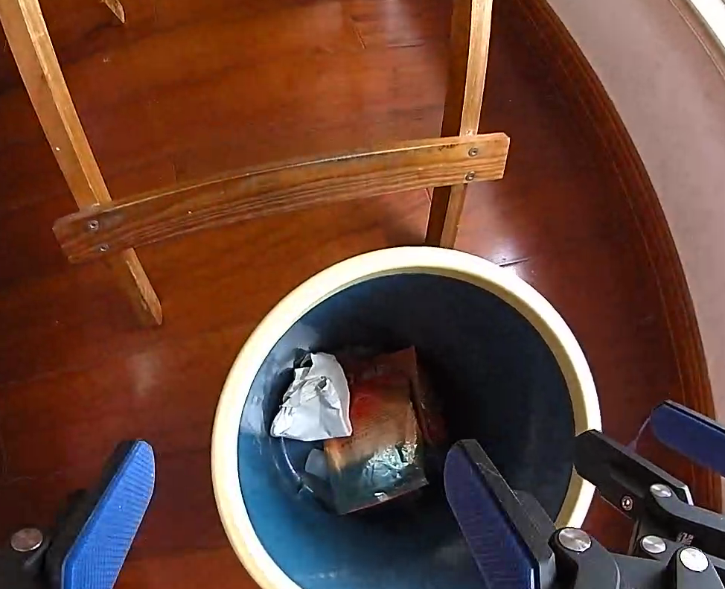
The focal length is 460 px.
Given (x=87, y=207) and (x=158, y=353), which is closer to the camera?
(x=87, y=207)

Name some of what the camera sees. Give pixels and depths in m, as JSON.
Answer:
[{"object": "polished wooden floor", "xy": [280, 66], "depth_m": 0.681}]

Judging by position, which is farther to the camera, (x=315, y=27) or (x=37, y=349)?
(x=315, y=27)

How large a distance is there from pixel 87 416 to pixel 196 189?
348 mm

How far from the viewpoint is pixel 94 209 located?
379 mm

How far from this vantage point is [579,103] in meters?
0.715

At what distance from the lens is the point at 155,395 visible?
0.528m

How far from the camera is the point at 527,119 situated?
27.86 inches

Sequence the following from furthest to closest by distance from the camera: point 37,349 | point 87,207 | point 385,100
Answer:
1. point 385,100
2. point 37,349
3. point 87,207

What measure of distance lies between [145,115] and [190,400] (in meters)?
0.449

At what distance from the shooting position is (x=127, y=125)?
61.7 cm

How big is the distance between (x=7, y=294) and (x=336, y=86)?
602mm

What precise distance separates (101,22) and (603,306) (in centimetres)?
101.2

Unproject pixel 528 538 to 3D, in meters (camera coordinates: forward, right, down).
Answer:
(0.077, 0.035, 0.047)

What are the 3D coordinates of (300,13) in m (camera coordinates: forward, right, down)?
(0.716, -0.091, -0.511)

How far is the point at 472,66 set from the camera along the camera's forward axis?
405mm

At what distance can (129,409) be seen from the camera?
518 millimetres

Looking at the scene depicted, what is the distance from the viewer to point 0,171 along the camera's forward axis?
0.553m
